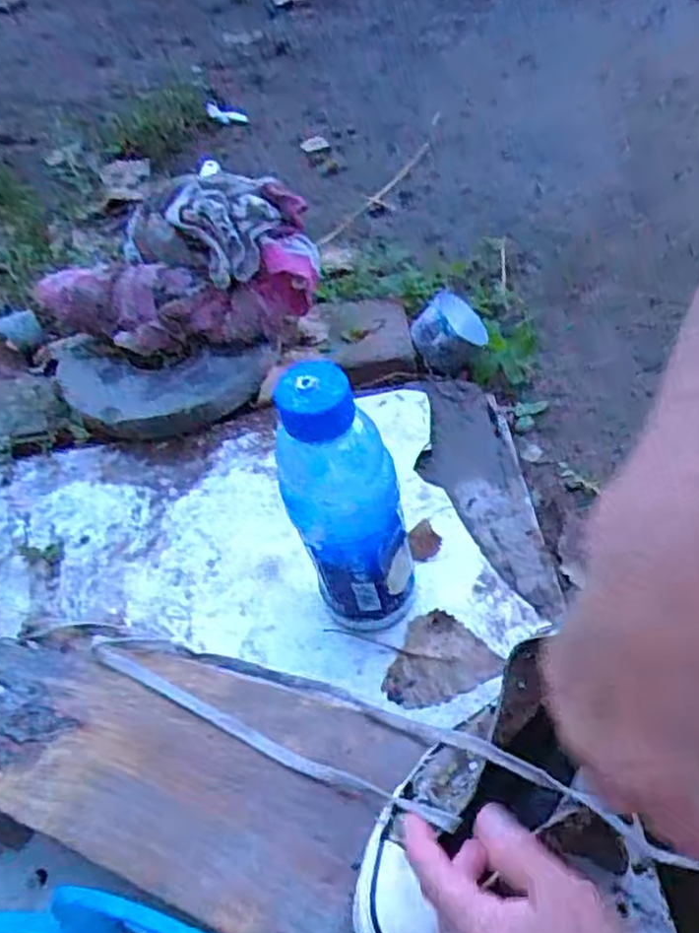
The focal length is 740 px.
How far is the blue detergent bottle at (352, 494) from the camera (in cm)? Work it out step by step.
Edge pixels: (306, 359), (373, 632)
Physical size ≈ 17.8 cm
Size in the image = √((373 - 306)² + (632 - 359)²) = 281 px
Depth = focal length × physical size / size in the image = 740 × 17.8 / 281 = 46.9 cm
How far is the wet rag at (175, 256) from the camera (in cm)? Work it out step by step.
Edge pixels: (32, 292), (319, 253)
Physical size ≈ 25.4 cm
Size in the image = √((319 - 32)² + (292 - 253)²) = 290 px
Depth = focal length × physical size / size in the image = 740 × 25.4 / 290 = 64.8 cm
